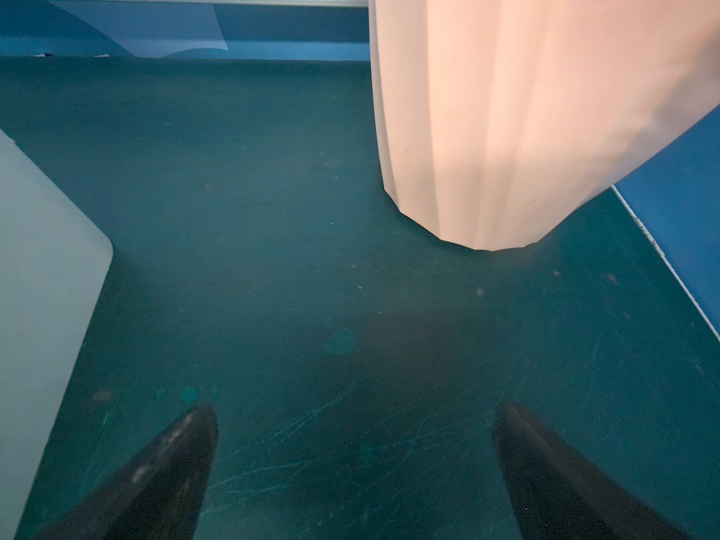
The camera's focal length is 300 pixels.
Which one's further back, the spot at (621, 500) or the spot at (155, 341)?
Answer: spot at (155, 341)
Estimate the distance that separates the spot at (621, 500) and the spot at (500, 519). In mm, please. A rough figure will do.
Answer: 106
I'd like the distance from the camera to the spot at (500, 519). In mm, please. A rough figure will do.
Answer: 147
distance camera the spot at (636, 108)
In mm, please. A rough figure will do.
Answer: 113
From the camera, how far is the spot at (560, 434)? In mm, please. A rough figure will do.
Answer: 168
